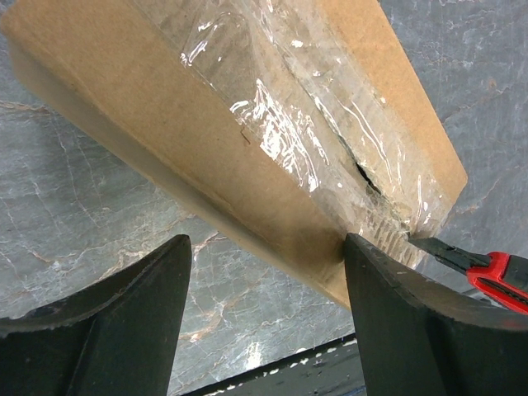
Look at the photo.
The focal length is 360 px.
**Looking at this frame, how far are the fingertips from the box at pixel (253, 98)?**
Estimated at 6.5 cm.

